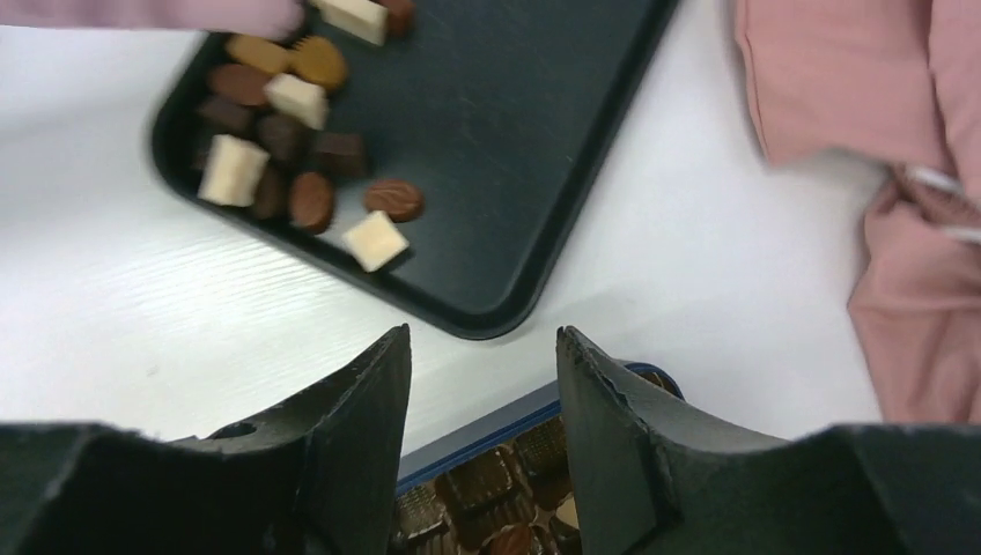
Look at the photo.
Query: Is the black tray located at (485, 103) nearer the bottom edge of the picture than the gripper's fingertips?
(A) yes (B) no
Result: (B) no
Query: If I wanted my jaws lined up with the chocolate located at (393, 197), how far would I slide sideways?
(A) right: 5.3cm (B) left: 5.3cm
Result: (B) left: 5.3cm
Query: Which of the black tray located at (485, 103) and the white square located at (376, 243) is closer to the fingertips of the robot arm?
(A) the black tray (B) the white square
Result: (B) the white square
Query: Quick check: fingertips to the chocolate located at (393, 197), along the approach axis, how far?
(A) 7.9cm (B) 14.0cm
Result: (B) 14.0cm
